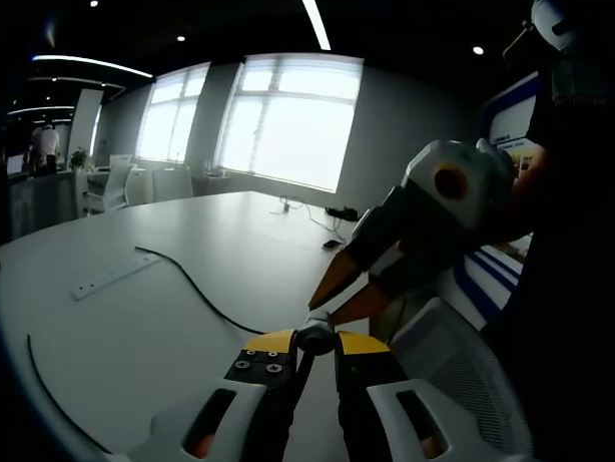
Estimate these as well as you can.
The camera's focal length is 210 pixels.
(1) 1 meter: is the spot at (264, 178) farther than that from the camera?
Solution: yes
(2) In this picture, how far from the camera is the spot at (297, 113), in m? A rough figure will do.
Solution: 2.41 meters
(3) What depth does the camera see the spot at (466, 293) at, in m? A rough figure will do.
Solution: 1.47 meters
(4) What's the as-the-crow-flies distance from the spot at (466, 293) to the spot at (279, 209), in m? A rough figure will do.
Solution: 1.79 meters
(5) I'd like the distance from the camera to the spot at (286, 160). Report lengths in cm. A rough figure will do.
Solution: 256 centimeters
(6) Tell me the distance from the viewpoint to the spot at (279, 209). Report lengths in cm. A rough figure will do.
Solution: 153 centimeters
